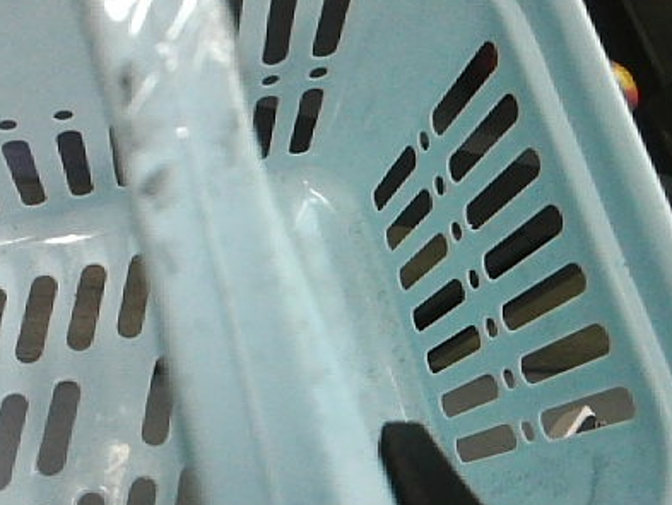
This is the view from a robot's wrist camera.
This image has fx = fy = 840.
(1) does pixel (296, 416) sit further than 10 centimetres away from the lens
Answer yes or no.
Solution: no
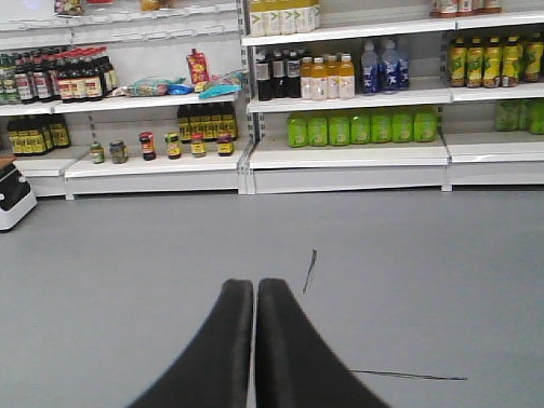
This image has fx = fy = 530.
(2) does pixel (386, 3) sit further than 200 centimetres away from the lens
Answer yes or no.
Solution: yes
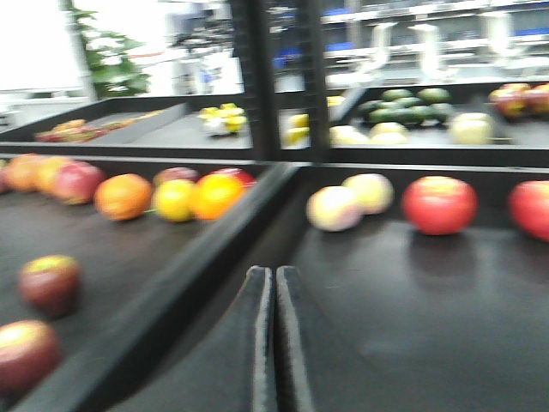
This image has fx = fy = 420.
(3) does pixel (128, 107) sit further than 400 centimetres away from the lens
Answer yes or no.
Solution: no
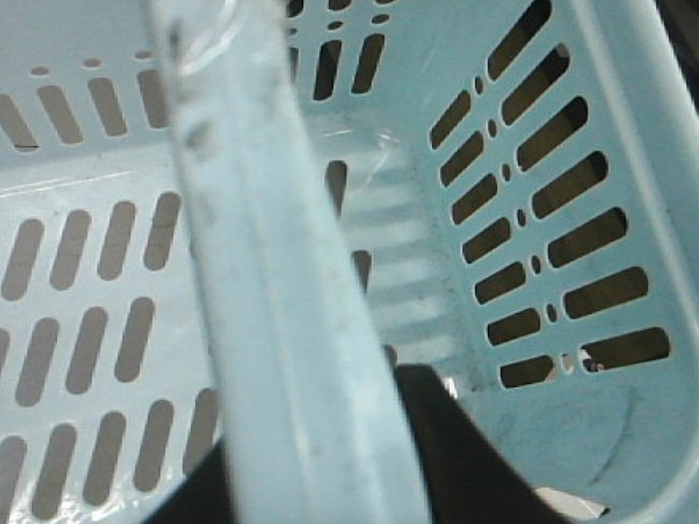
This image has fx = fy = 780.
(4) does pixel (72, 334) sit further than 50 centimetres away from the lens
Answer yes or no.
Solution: no
